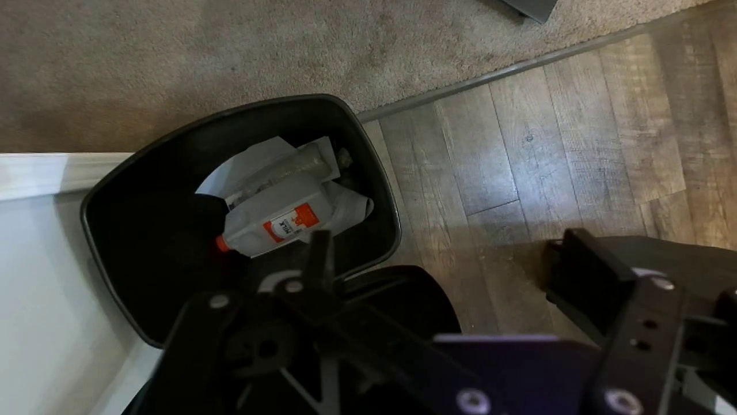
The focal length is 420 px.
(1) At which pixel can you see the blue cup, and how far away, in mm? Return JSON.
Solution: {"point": null, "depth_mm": null}
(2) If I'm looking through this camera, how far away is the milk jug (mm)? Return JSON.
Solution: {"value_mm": 868}
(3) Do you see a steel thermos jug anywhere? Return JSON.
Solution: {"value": false}
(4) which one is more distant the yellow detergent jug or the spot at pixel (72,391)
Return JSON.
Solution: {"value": null}
